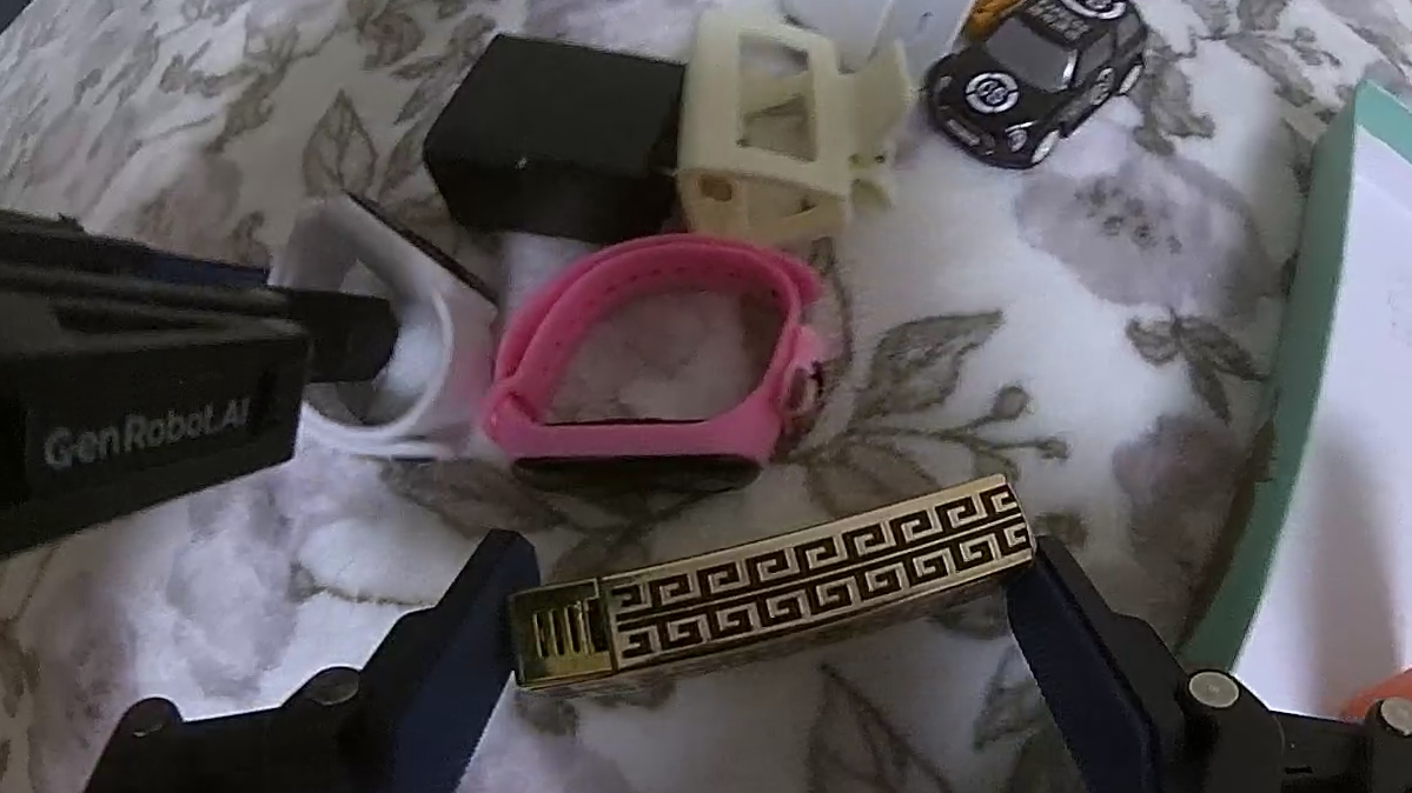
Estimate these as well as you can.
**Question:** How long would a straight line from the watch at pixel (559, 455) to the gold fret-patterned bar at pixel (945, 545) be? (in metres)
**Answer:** ~0.065 m

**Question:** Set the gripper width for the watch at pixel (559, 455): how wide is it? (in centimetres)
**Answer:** ~6.1 cm

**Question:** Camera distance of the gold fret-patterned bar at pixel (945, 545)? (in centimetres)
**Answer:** ~10.1 cm

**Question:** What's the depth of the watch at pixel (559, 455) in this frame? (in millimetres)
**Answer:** ~119 mm

